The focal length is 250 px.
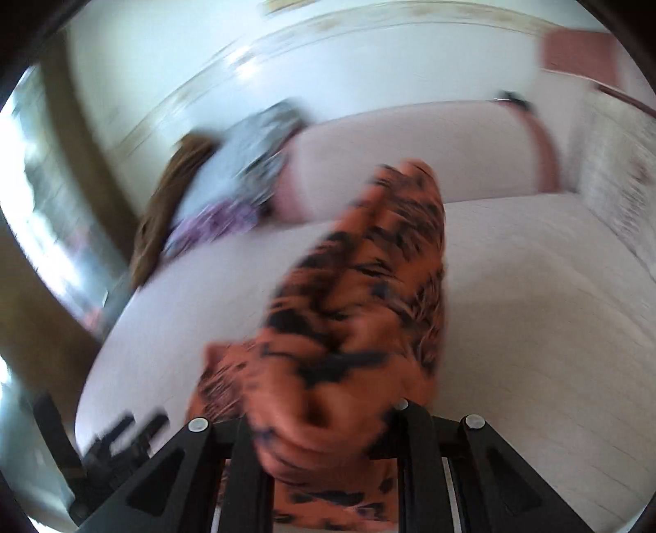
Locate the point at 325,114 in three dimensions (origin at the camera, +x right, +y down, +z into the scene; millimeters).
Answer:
(-24, -571, 703)

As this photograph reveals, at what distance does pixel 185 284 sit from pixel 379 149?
0.650 meters

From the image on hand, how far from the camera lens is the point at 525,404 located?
0.751 ft

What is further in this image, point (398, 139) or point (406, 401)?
point (398, 139)

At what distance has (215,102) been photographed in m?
0.713

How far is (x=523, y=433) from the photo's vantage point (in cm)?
20.5

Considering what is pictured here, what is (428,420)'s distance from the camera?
6.9cm

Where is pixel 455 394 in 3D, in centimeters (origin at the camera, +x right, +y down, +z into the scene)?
(15.9, 14.0, 27.7)

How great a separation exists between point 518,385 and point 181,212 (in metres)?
0.948

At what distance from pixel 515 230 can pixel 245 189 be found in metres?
0.680

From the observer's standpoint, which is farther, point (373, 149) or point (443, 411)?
point (373, 149)

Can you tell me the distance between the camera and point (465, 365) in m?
0.300

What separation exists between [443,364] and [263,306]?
35.5 cm

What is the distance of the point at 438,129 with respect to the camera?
1.553ft

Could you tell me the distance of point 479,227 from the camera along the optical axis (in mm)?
495

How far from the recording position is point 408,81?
0.565m
